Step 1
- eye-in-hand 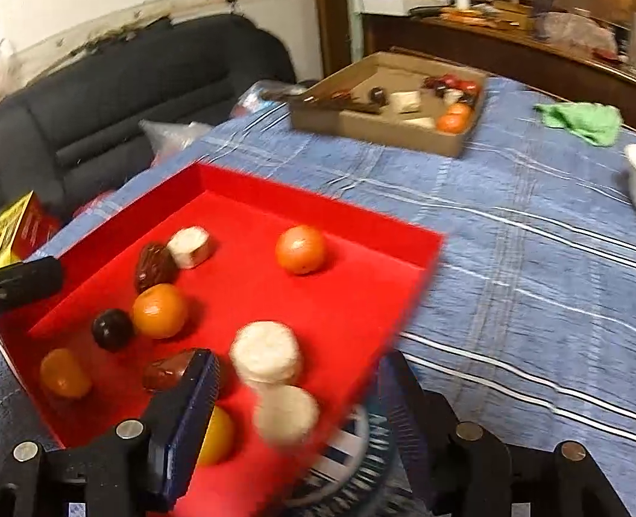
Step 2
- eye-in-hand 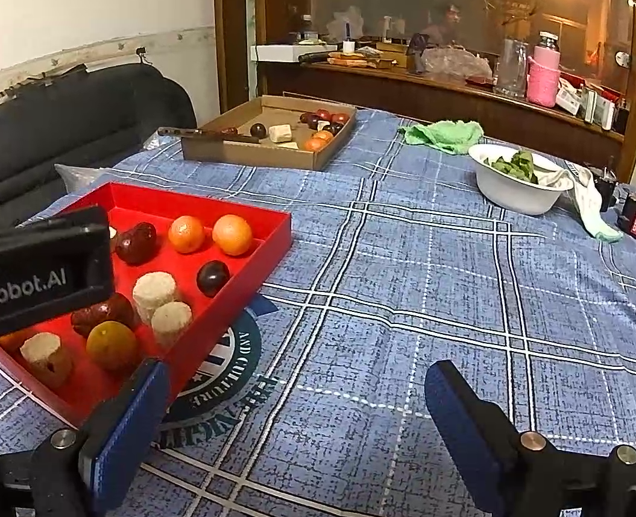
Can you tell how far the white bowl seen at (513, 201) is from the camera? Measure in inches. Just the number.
16
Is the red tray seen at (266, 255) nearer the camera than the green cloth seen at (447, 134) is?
yes
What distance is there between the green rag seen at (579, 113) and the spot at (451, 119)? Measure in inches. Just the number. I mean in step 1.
10
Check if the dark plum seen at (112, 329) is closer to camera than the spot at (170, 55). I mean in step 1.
yes
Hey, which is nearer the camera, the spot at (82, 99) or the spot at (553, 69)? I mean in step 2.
spot at (553, 69)
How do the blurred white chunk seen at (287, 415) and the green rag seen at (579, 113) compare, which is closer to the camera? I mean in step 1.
blurred white chunk
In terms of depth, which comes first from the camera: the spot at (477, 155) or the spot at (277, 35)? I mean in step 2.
spot at (477, 155)
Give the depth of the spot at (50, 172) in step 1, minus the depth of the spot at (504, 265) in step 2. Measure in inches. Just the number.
20
